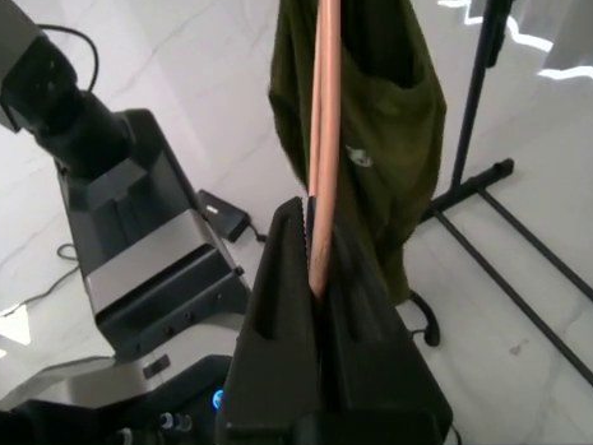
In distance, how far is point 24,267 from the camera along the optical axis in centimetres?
133.2

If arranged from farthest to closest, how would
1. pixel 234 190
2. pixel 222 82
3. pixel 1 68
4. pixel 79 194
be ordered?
pixel 222 82
pixel 234 190
pixel 79 194
pixel 1 68

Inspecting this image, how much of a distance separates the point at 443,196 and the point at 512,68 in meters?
0.59

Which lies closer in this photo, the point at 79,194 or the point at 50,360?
the point at 79,194

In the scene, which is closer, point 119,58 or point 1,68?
point 1,68

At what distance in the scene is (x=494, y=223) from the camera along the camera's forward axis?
112.6 centimetres

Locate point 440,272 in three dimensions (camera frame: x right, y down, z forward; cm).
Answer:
(37.0, 12.8, 108.2)

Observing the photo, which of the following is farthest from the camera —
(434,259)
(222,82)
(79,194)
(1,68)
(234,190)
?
(222,82)

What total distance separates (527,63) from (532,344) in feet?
3.12

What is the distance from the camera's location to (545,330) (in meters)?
0.96

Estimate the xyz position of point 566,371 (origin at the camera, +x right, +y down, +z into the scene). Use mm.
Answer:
(579, 320, 907)

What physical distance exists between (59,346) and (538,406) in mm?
1230

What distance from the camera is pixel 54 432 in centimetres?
24.6

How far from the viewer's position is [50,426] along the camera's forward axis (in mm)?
245

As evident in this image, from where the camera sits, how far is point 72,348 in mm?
1143

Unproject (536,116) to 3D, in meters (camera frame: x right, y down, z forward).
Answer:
(0.729, -0.323, 1.290)

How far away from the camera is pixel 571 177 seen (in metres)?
1.16

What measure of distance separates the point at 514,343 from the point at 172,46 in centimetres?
174.4

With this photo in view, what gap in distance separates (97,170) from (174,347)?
0.23m

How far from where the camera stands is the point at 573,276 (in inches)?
39.98

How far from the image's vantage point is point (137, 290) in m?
0.40

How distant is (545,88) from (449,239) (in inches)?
25.01

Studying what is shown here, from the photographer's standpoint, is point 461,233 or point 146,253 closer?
point 146,253
